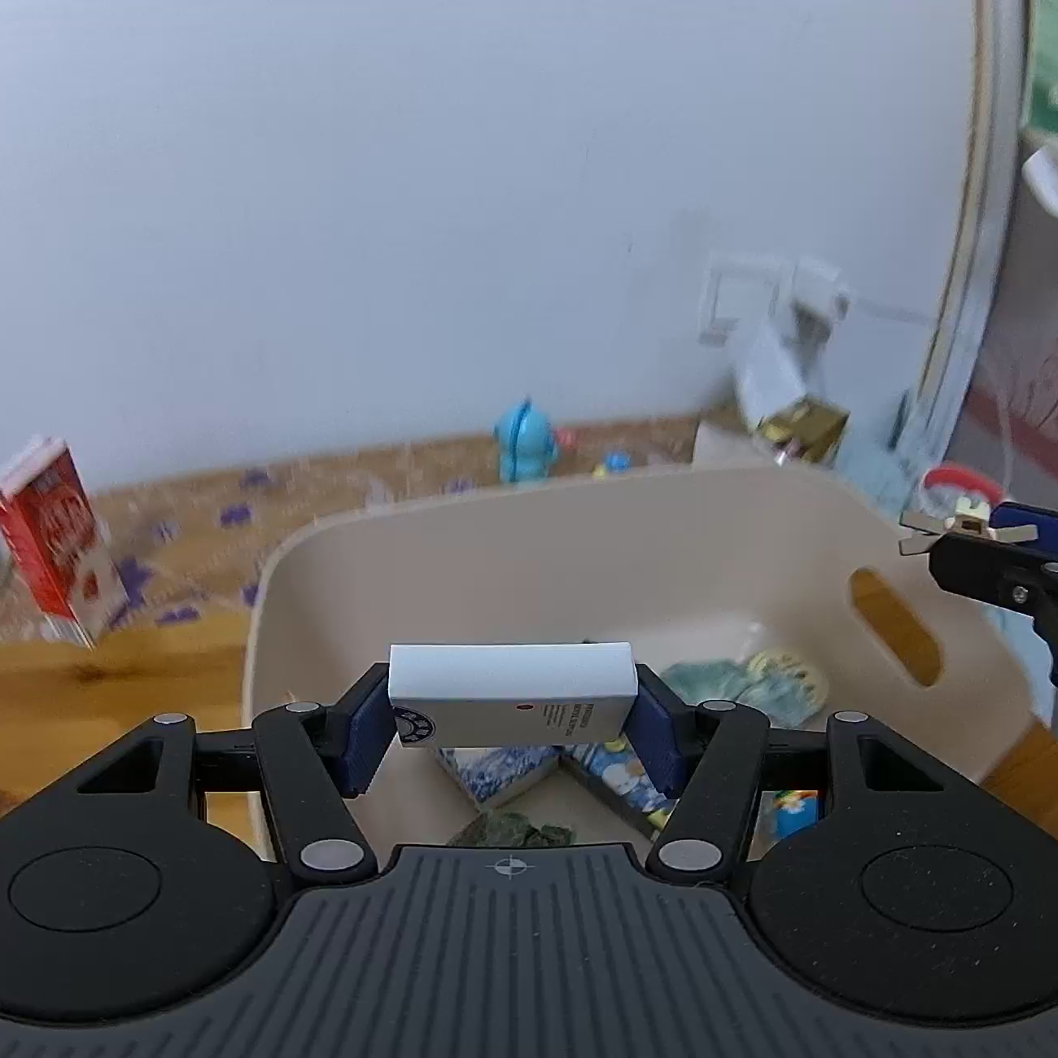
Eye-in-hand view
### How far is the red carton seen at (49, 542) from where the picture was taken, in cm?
28.9 cm

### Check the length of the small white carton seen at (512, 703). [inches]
2.1 in

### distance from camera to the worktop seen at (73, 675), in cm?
31.4 cm

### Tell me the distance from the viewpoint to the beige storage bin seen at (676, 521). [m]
0.311 m

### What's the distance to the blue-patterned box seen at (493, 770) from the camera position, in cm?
26.5 cm

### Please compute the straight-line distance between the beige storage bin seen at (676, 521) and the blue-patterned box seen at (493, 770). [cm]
15.6 cm

